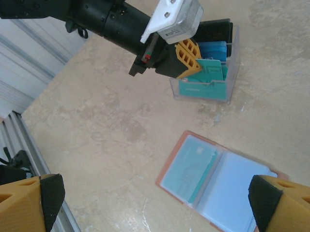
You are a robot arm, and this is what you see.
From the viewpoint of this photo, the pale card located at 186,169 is 0.30 m away.
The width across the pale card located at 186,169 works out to 0.06 m.
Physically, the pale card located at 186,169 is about 0.10 m in length.
